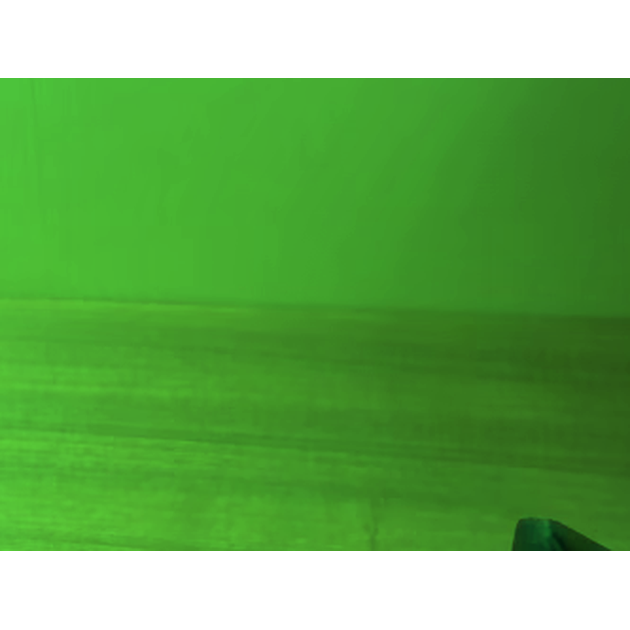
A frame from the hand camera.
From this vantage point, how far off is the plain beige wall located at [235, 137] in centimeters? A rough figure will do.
approx. 56 cm
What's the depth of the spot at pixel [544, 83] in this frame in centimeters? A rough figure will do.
approx. 56 cm
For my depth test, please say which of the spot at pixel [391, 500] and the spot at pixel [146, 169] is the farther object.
the spot at pixel [146, 169]
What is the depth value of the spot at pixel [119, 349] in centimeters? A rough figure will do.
approx. 53 cm
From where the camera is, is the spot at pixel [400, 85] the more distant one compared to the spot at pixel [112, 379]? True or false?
true
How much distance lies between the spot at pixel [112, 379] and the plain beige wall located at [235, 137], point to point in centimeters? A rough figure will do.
approx. 25 cm
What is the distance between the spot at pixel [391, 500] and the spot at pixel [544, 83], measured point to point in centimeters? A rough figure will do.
approx. 39 cm
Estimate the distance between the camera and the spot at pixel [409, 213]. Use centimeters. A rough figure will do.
approx. 61 cm
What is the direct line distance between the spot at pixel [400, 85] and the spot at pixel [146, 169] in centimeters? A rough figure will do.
approx. 24 cm
